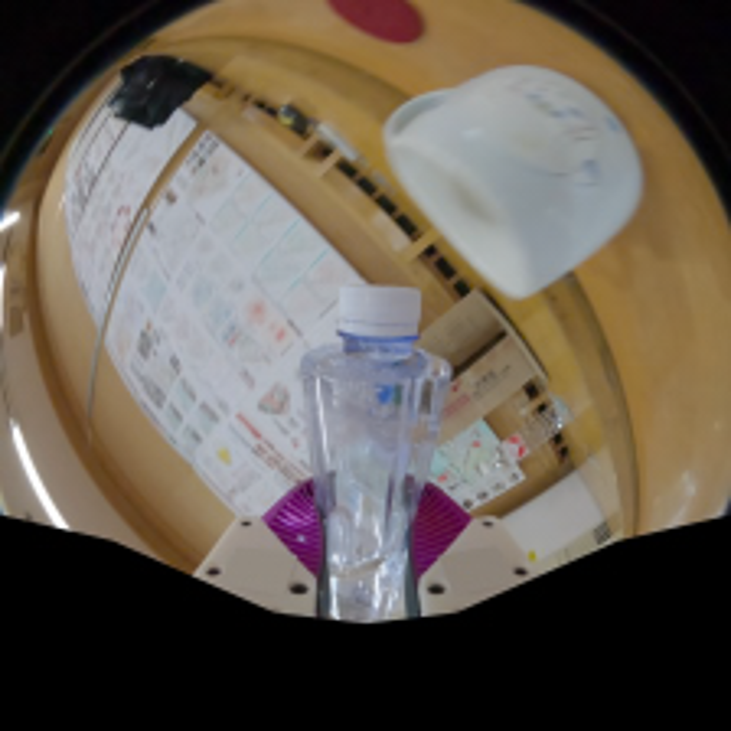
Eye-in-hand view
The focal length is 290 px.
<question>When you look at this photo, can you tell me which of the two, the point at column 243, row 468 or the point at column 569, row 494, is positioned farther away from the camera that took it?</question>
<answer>point at column 243, row 468</answer>
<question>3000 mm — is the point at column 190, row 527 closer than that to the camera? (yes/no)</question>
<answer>yes</answer>
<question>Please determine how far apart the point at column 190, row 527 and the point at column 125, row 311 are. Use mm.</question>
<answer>1371</answer>
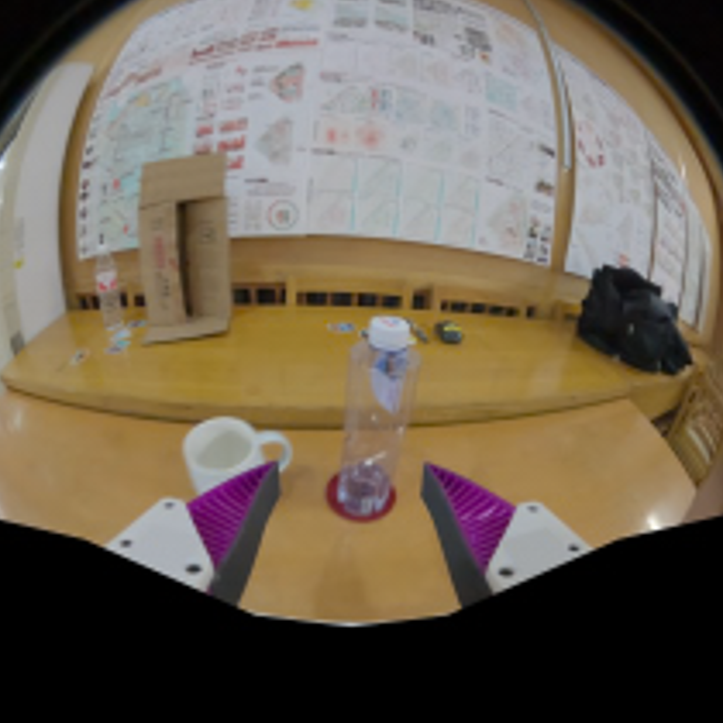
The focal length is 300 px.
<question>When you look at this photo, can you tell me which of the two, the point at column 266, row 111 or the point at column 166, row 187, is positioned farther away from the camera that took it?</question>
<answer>point at column 266, row 111</answer>
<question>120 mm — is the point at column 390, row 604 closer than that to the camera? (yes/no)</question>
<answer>no</answer>
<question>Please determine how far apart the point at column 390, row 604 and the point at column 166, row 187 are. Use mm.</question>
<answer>810</answer>
